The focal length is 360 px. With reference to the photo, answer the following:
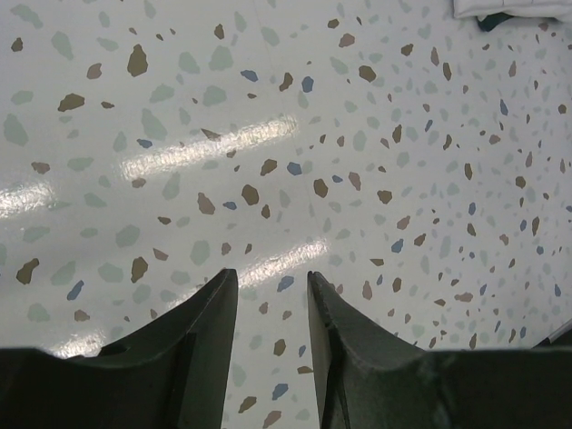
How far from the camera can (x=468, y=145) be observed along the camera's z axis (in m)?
0.421

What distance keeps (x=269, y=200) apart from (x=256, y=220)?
0.071ft

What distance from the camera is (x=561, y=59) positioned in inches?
19.14

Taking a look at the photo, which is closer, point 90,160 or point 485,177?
point 90,160

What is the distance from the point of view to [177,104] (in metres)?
0.290

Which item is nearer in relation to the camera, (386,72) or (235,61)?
(235,61)

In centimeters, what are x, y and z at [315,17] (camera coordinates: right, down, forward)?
(2.8, -18.8, 33.7)

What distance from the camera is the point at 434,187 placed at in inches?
15.79

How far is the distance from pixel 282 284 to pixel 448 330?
0.226 metres

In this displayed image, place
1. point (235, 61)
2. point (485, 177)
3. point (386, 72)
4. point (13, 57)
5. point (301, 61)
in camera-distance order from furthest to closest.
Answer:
point (485, 177) > point (386, 72) > point (301, 61) > point (235, 61) > point (13, 57)

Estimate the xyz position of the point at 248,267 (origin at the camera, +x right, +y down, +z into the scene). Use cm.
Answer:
(-3.4, 4.8, 31.7)

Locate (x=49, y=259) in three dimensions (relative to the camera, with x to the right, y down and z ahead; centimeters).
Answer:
(-17.3, 3.3, 25.8)

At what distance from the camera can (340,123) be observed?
35.1 centimetres

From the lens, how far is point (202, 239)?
301 mm

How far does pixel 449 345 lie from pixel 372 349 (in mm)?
412

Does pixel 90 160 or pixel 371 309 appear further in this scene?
pixel 371 309

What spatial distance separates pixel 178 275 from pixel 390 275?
8.69 inches

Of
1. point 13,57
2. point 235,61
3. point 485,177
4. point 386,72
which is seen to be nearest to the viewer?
point 13,57

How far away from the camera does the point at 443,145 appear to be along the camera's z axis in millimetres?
405

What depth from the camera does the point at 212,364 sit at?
97 millimetres

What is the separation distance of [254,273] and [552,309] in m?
0.453

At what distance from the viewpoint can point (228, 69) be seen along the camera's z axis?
0.306m

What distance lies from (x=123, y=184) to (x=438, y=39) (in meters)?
0.368
